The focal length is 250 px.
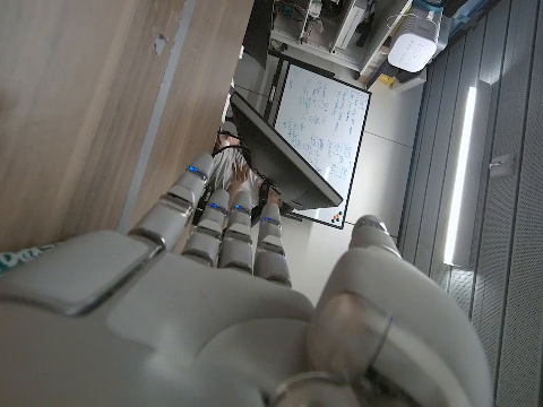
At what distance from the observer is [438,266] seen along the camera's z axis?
1793mm

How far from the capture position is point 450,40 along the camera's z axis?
7.331ft

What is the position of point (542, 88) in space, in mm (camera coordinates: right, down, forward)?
(1560, -609, 1353)

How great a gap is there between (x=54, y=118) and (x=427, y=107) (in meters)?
2.947

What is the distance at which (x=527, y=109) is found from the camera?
1412 millimetres

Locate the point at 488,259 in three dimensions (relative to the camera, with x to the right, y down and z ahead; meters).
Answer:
(1.315, 0.315, 1.426)

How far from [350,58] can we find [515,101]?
4.104ft

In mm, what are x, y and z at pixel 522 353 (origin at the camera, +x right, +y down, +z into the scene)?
(1235, 684, 1137)

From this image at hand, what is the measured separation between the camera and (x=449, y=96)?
2130 millimetres

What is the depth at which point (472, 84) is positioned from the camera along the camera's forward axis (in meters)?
1.907

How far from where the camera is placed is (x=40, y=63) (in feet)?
0.414

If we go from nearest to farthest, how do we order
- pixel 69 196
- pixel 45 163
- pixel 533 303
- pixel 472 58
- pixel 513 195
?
pixel 45 163
pixel 69 196
pixel 533 303
pixel 513 195
pixel 472 58

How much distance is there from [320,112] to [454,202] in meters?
1.210

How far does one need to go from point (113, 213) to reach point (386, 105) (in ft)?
9.100

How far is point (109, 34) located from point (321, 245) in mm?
2306

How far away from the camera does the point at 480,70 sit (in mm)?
1855

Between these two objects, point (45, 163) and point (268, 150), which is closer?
point (45, 163)

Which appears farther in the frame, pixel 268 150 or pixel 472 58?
pixel 472 58

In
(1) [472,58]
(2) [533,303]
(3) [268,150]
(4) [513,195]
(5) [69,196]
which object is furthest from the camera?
(1) [472,58]

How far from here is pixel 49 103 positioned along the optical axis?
0.136 m

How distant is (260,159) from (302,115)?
152.2 centimetres

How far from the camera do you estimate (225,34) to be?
1.331ft

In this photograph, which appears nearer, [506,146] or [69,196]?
[69,196]
